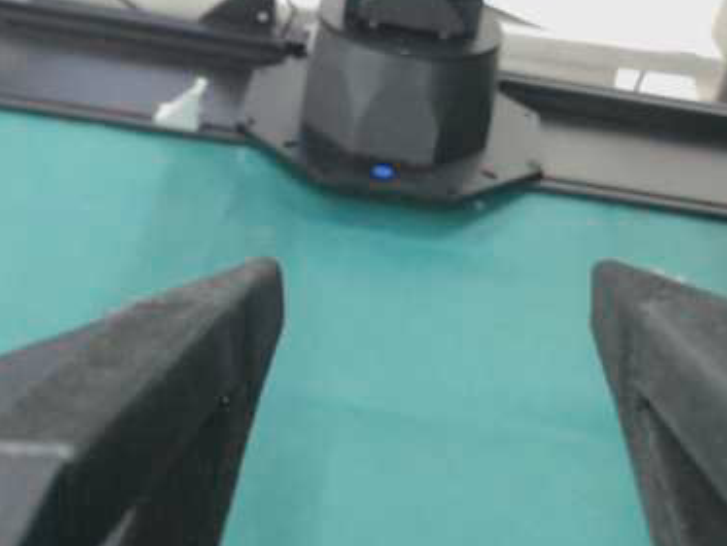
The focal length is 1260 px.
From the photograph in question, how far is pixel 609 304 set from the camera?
0.14 m

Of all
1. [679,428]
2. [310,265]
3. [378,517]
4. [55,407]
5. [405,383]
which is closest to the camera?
[55,407]

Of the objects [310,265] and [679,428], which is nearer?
[679,428]

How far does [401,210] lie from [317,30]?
13.2 centimetres

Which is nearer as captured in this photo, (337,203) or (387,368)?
(387,368)

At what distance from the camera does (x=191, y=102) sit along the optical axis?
2.785 ft

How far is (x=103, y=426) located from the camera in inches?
3.71

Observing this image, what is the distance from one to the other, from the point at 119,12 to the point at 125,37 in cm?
2.6

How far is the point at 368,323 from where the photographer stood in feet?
2.26

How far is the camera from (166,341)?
0.379ft

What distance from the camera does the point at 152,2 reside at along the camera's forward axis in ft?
3.96

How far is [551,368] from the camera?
678 millimetres

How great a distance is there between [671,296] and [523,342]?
56.8cm

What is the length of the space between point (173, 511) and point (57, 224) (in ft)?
2.04

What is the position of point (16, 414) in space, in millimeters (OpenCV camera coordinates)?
(-26, 10, 96)

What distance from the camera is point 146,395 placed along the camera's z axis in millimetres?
103

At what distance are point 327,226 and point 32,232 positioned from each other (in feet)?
0.56

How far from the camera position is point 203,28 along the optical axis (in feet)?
3.19

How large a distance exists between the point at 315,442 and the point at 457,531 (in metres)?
0.08

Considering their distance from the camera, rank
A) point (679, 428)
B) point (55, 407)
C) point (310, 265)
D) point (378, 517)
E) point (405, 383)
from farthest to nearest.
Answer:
point (310, 265), point (405, 383), point (378, 517), point (679, 428), point (55, 407)

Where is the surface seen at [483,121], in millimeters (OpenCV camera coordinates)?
(79, -101, 831)

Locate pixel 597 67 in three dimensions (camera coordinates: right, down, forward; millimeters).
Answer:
(236, -208, 1252)

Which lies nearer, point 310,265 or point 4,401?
point 4,401
